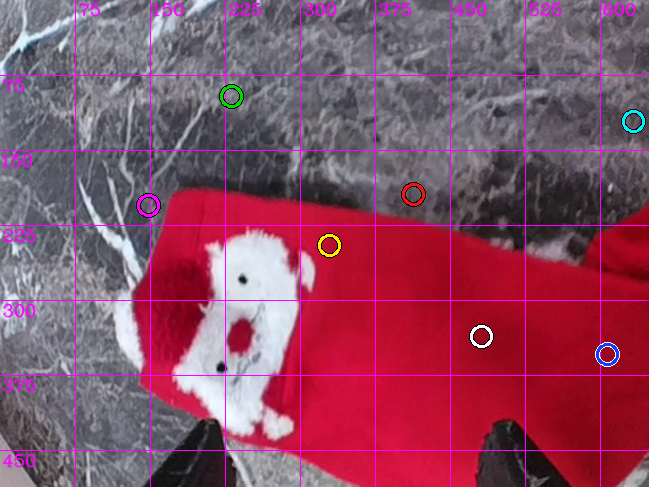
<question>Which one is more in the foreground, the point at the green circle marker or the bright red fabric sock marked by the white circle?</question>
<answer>The bright red fabric sock marked by the white circle.</answer>
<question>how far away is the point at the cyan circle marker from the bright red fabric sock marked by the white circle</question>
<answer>7.0 centimeters.</answer>
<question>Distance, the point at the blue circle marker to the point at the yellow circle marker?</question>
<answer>7.9 centimeters.</answer>
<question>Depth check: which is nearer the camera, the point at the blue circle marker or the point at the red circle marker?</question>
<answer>The point at the blue circle marker.</answer>
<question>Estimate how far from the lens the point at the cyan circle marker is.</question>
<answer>10.9 centimeters.</answer>
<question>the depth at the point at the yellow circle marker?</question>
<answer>13.9 centimeters.</answer>
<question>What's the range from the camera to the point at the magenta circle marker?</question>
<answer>18.4 centimeters.</answer>
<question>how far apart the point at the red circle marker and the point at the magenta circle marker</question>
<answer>10.4 centimeters.</answer>
